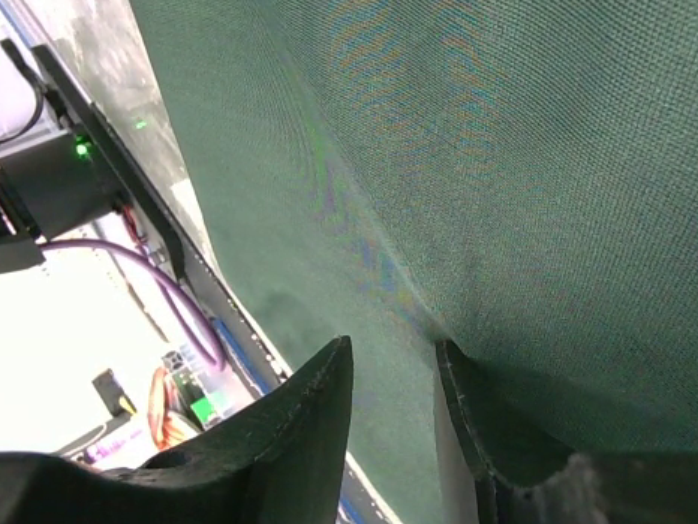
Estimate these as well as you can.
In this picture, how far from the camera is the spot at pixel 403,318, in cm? 15.3
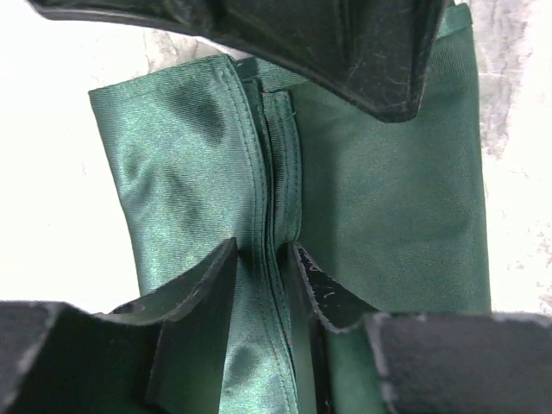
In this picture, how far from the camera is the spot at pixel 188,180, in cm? 15.1
